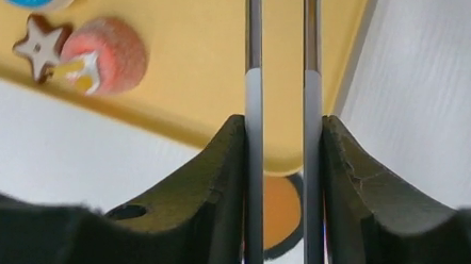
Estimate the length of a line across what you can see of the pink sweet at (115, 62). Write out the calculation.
Real span: about 5.3 cm
Opposite edges: (80, 28), (137, 84)
Span in pixels = sqrt((137 - 80)^2 + (84 - 28)^2) = 80 px
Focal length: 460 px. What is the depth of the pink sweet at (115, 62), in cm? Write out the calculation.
Distance = focal length * real span / span in pixels = 460 * 5.3 / 80 = 30.5 cm
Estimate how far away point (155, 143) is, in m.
0.34
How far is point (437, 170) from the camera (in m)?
0.31
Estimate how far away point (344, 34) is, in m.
0.30
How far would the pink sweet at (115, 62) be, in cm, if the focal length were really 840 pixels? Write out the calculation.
Distance = focal length * real span / span in pixels = 840 * 5.3 / 80 = 55.6 cm
